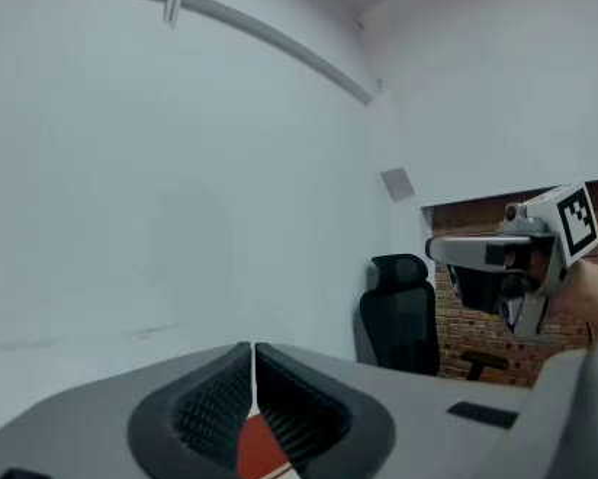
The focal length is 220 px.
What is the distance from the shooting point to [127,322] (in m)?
0.368

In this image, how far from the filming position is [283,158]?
737 millimetres

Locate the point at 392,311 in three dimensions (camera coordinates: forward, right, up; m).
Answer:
(0.991, 0.441, -0.327)

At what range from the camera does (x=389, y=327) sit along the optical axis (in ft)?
3.133

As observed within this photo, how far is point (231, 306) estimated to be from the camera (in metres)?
0.560

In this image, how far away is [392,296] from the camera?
101.7cm

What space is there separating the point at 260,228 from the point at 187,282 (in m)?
0.265

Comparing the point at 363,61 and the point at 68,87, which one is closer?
the point at 68,87

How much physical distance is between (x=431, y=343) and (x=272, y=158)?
1.164 metres

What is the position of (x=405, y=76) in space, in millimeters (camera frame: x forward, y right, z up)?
(1241, 752, 1056)

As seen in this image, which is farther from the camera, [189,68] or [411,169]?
[411,169]

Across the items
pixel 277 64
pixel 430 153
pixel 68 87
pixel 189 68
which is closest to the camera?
pixel 68 87

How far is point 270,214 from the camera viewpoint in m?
0.677

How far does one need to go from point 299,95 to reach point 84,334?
1082 mm

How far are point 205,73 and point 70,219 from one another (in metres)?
0.575

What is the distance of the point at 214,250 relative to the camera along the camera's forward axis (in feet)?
1.757

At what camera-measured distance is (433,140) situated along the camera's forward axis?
3.961 ft

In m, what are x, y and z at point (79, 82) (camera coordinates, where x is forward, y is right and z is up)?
(0.290, -0.503, 0.397)

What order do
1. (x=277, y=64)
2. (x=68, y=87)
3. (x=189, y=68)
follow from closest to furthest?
1. (x=68, y=87)
2. (x=189, y=68)
3. (x=277, y=64)

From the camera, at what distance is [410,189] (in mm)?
1270

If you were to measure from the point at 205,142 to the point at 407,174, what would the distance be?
110.7 centimetres

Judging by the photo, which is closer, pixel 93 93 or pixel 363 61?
pixel 93 93

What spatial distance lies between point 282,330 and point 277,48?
44.68 inches
